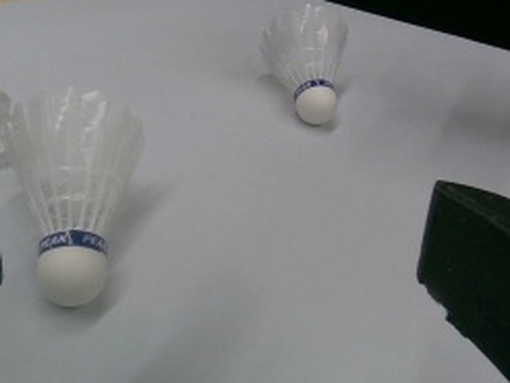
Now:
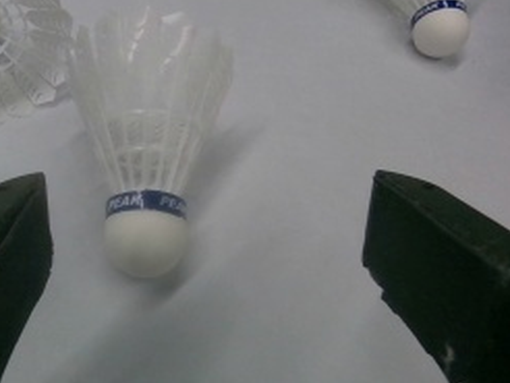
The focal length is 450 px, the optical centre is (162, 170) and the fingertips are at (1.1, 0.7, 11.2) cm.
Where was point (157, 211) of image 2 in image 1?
[81, 247]
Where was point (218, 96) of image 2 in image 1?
[131, 156]
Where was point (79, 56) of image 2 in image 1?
[15, 128]
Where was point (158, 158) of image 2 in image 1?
[81, 204]
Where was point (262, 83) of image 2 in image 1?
[174, 150]
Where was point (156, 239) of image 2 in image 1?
[81, 270]
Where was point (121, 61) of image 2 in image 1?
[49, 129]
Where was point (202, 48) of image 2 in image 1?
[115, 118]
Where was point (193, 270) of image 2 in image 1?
[114, 301]
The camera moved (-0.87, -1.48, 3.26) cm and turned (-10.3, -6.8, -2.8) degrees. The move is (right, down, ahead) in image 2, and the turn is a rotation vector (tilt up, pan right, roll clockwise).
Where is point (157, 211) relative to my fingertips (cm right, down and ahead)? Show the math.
In image 1: (81, 247)
Lens distortion: small
Corrected for the turn = (81, 247) rotated by (10.3, 6.8, 2.8) degrees = (134, 162)
Disparity in y = 162 - 211 = -49 px
Pixels from centre = 162 - 170 = -8 px
Depth = (focal length * move down - pixels from centre * move ahead) / disparity = (450 * (-1.48) - (-8) * 3.26) / (-49) = (-666 - (-26.08)) / (-49) = -639.92 / (-49) = 13.1 cm
Right of the camera = (x - centre x) * depth / focal length = (157 - 162) * 13.1 / 450 = -0.1 cm
Down from the camera = (y - centre y) * depth / focal length = (211 - 170) * 13.1 / 450 = 1.2 cm
From the fingertips = (right, down, depth) - fingertips = (-0.1, 1.2, 13.1) - (1.1, 0.7, 11.2) = (-1.2, 0.5, 1.9) cm
Between the fingers? no
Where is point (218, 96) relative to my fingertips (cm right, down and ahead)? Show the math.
In image 1: (131, 156)
Lens distortion: small
Corrected for the turn = (131, 156) rotated by (10.3, 6.8, 2.8) degrees = (187, 73)
Disparity in x = 187 - 218 = -31 px
Pixels from centre = 187 - 162 = 25 px
Depth = (focal length * move right - pixels from centre * move ahead) / disparity = (450 * (-0.87) - 25 * 3.26) / (-31) = (-391.5 - 81.5) / (-31) = -473 / (-31) = 15.3 cm
Right of the camera = (x - centre x) * depth / focal length = (218 - 162) * 15.3 / 450 = 1.9 cm
Down from the camera = (y - centre y) * depth / focal length = (96 - 170) * 15.3 / 450 = -2.5 cm
From the fingertips = (right, down, depth) - fingertips = (1.9, -2.5, 15.3) - (1.1, 0.7, 11.2) = (0.8, -3.2, 4.1) cm
Between the fingers? no
